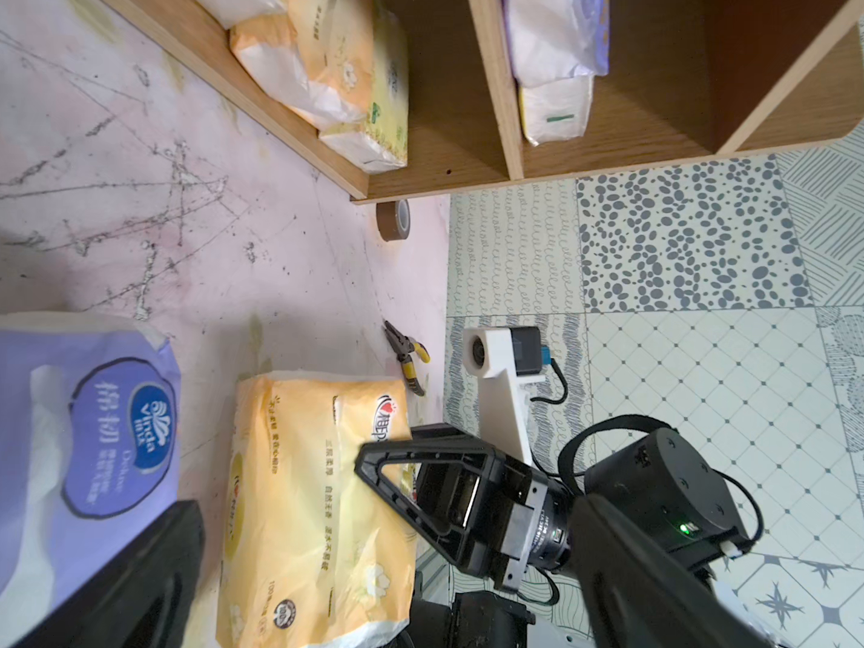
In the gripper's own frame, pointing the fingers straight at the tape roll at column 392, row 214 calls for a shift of 7 millimetres to the right and 55 millimetres down.
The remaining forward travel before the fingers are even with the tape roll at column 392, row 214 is 413 millimetres.
